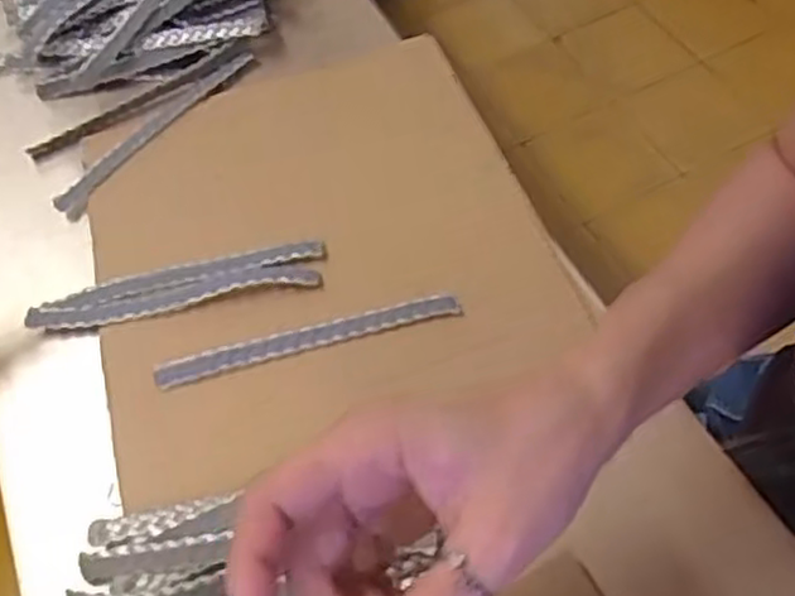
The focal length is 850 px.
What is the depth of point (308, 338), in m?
0.483
